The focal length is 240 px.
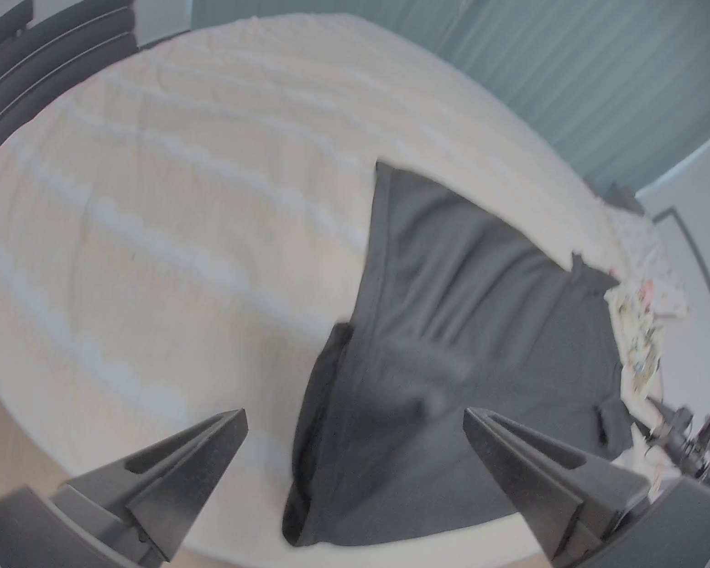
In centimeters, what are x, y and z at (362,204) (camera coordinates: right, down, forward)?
(0.6, -6.8, 19.7)

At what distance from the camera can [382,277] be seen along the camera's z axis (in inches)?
6.61

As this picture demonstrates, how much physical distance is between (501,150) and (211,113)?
51.2 centimetres

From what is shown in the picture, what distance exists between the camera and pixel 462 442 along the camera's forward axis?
0.440 feet

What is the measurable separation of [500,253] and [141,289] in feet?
1.02

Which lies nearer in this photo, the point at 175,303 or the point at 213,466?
the point at 213,466

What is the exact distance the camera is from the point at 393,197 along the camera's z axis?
0.20 m

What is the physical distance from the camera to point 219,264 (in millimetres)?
134

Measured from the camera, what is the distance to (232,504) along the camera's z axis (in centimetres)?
8.5

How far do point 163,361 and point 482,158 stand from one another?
465mm

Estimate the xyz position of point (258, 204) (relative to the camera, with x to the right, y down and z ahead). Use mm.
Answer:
(-69, -58, 160)

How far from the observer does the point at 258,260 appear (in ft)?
0.47

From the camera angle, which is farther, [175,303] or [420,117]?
[420,117]

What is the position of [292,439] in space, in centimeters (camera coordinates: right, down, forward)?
(-3.4, 8.4, 11.1)

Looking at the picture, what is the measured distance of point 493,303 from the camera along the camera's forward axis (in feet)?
0.67

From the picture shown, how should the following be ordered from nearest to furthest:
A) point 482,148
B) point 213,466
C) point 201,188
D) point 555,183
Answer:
point 213,466
point 201,188
point 482,148
point 555,183

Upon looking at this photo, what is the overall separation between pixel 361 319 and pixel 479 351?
102mm

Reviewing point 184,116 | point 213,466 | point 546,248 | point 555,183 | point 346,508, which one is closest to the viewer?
point 213,466

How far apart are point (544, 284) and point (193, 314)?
1.204 feet

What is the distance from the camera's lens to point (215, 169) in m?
0.16

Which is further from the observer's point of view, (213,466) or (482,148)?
(482,148)

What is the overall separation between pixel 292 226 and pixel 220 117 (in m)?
0.15

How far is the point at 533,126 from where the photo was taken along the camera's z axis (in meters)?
1.07
